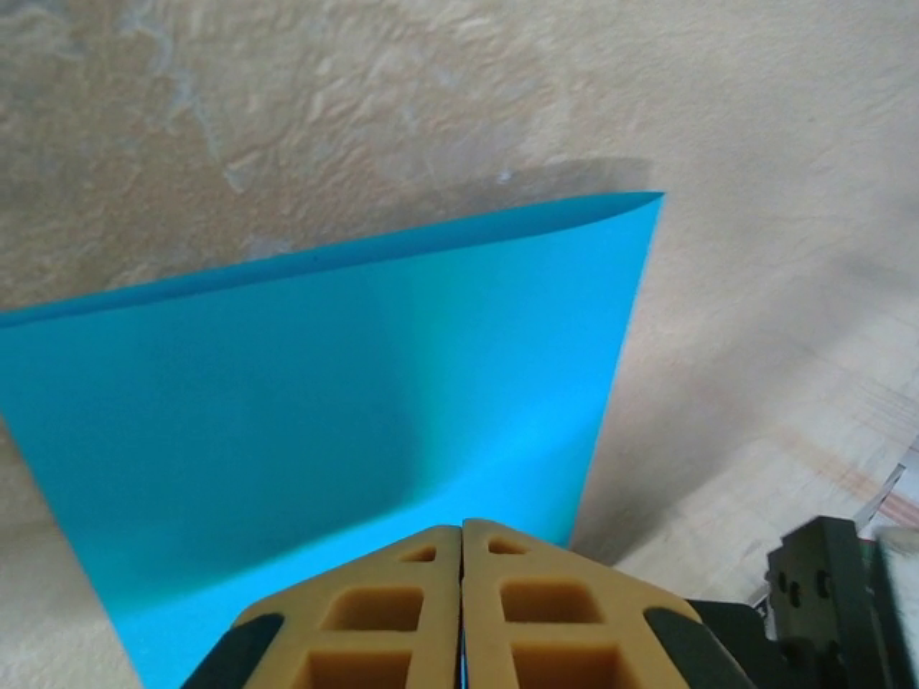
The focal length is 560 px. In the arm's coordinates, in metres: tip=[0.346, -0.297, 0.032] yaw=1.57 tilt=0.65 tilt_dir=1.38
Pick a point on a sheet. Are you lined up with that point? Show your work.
Sheet: at (359, 416)
Spot straight below the gripper: (417, 498)
Gap right in the picture ≈ -0.009 m
Gap up in the picture ≈ 0.025 m
Picture right, in the arm's axes = (cos(yaw), sin(yaw)) = (cos(1.57), sin(1.57)) = (0.001, 1.000)
Picture up, in the arm's axes = (-sin(yaw), cos(yaw)) = (-1.000, 0.001)
Move = gap right × picture right + gap up × picture up = -0.009 × (0.001, 1.000) + 0.025 × (-1.000, 0.001) = (-0.025, -0.009) m
Goal = tip + move = (0.346, -0.297) + (-0.025, -0.009) = (0.321, -0.306) m
Distance to move = √((-0.025)² + (-0.009)²) = 0.027 m
Lined up (within 0.02 m)? 0.027 ≥ 0.02, so no
